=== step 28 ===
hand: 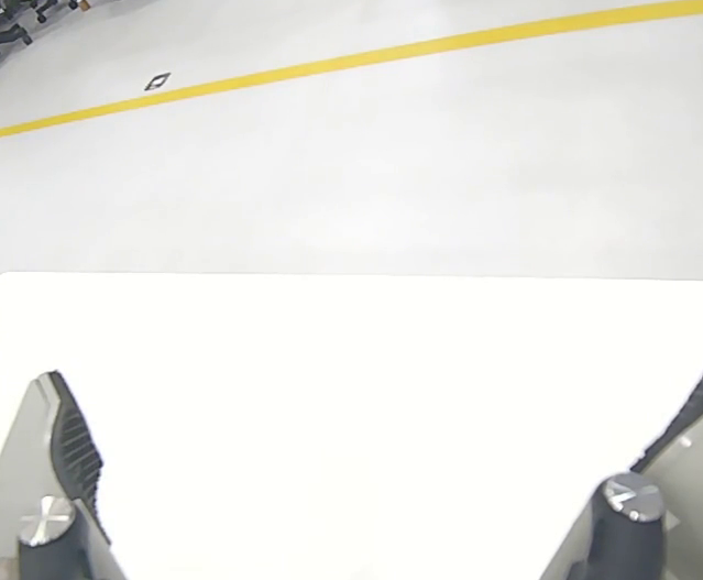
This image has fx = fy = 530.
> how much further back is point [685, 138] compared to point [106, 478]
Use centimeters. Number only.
78
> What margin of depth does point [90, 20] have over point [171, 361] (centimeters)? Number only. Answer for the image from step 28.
301
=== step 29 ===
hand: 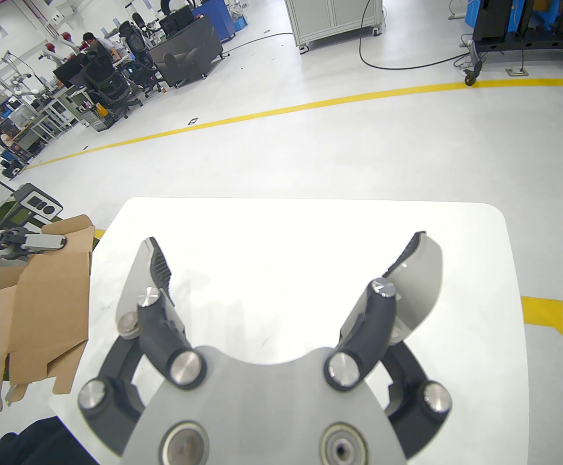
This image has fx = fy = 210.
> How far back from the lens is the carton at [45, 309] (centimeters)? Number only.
23
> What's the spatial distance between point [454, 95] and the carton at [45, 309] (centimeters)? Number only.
208
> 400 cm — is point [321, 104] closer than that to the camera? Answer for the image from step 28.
Yes.
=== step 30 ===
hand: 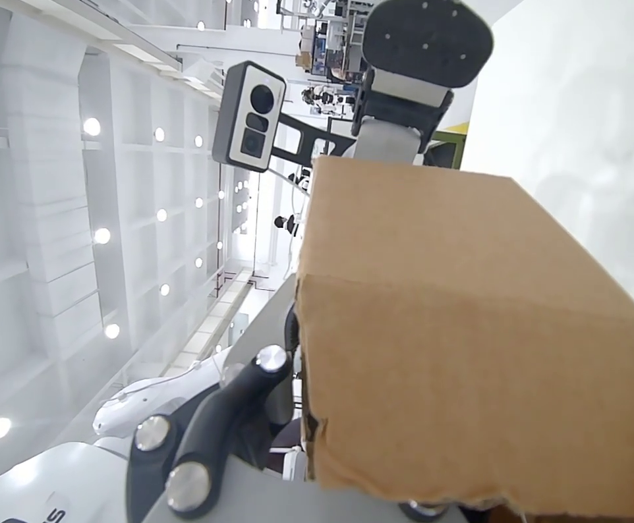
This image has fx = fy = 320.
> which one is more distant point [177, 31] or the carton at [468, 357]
point [177, 31]
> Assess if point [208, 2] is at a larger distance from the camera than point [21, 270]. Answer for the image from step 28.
Yes.
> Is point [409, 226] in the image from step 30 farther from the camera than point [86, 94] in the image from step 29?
No.
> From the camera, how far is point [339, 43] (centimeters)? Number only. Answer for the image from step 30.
500
